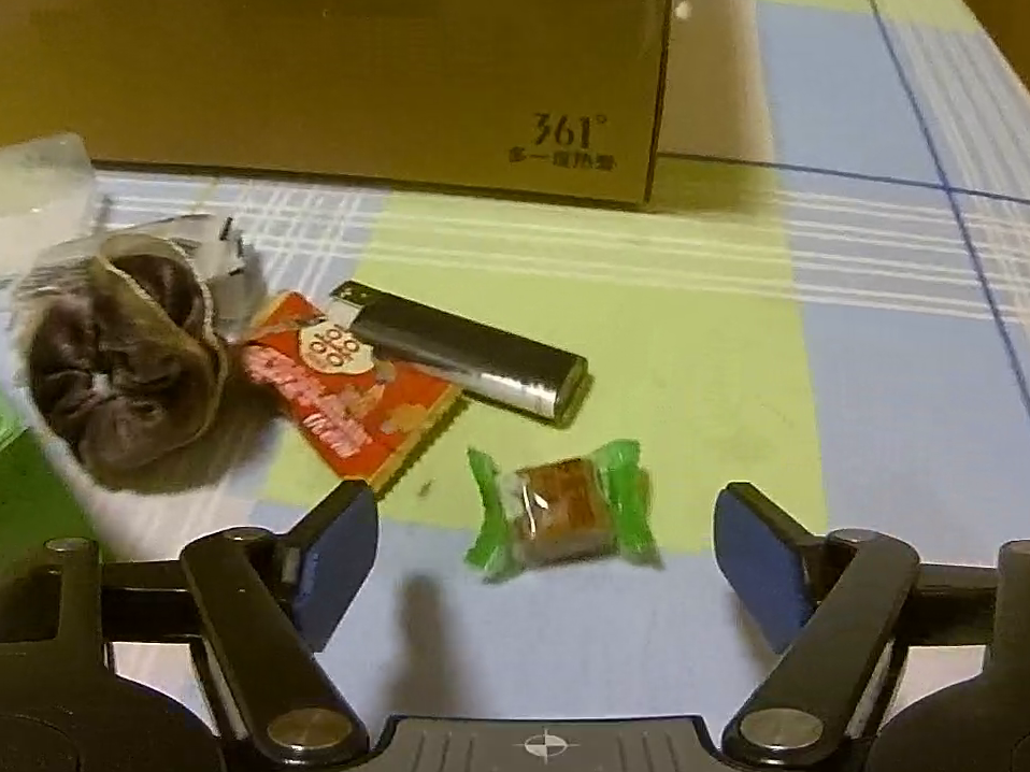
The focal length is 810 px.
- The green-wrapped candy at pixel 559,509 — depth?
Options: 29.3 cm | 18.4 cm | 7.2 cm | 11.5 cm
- 18.4 cm
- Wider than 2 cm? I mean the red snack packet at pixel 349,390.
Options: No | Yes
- Yes
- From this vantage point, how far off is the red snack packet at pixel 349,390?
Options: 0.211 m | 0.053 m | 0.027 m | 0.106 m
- 0.211 m
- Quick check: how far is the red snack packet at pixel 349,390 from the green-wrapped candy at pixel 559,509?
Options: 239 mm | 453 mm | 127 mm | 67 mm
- 67 mm
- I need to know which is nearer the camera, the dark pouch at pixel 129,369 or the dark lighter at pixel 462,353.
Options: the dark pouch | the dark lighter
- the dark pouch
